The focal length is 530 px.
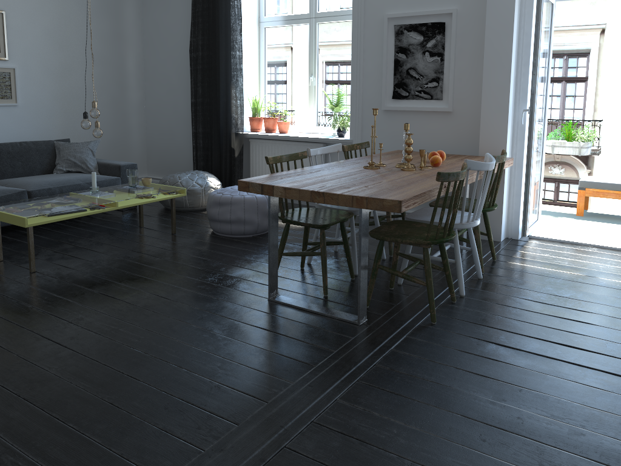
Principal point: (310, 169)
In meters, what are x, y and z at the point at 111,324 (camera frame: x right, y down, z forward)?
(-1.04, 0.82, 2.80)

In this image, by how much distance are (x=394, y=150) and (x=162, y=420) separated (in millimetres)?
3609

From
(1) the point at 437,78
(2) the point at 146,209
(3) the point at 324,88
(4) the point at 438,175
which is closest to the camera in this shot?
(4) the point at 438,175

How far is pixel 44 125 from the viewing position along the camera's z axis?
5.93 m

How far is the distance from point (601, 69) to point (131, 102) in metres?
9.68

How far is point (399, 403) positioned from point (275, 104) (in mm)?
4741

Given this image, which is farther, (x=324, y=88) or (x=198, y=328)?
(x=324, y=88)

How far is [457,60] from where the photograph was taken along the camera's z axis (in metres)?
4.71

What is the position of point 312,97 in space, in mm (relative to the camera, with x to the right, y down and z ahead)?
(24, -819, 6137)

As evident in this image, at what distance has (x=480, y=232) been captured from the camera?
3.70m

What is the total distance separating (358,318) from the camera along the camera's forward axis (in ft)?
9.26

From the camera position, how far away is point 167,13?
6.63 metres

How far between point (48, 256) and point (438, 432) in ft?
10.4

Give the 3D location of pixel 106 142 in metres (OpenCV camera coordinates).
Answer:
(-2.53, -0.33, 6.61)

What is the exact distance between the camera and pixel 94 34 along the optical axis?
6.36m

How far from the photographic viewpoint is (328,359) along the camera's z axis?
2452mm

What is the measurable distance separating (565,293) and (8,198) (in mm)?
4325

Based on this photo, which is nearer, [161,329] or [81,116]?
[161,329]

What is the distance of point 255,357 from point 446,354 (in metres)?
0.90

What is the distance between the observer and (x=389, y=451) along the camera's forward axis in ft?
5.99

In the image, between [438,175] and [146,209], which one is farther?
[146,209]

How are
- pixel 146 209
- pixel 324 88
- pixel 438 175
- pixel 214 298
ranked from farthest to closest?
1. pixel 324 88
2. pixel 146 209
3. pixel 214 298
4. pixel 438 175

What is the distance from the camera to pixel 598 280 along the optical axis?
356cm
